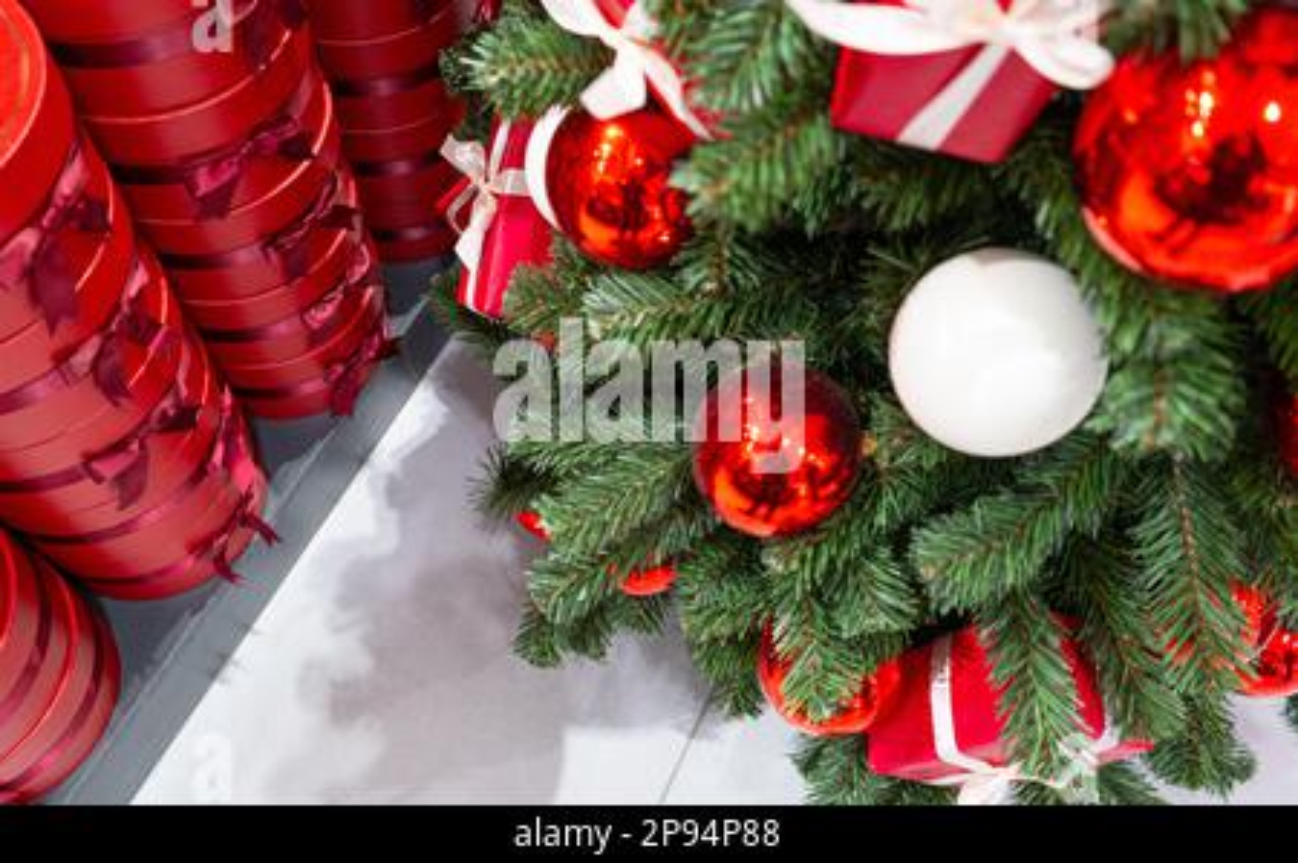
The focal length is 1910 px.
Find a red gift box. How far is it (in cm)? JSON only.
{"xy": [970, 717], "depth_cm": 101.7}
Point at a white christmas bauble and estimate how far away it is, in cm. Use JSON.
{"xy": [999, 353], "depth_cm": 80.0}
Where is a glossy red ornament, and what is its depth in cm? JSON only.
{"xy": [777, 451], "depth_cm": 88.1}
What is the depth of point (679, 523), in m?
0.993
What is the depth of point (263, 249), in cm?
109.5
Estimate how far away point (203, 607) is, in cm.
121.7
